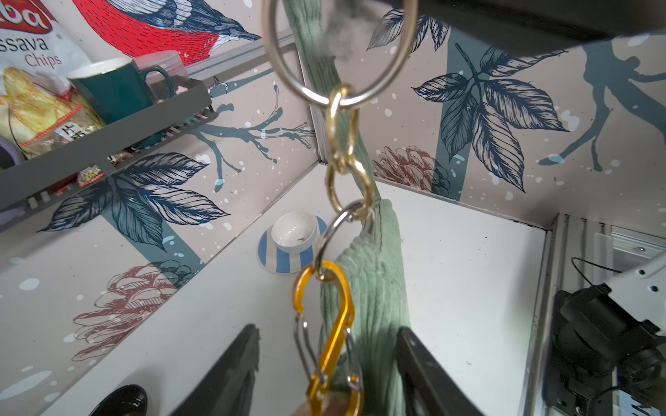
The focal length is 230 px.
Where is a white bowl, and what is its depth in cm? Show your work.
Pixel: (295, 227)
Edges: (271, 232), (315, 232)
Apparent span = 315 - 271 = 44 px
Actual span ≈ 11.8 cm
Distance from the camera = focal length * actual span / apparent span = 230 * 11.8 / 44 = 61.7 cm
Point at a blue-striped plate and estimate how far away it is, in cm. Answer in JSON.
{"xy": [281, 262], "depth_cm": 61.6}
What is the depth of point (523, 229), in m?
0.566
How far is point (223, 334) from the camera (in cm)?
51.5
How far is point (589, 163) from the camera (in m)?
0.489
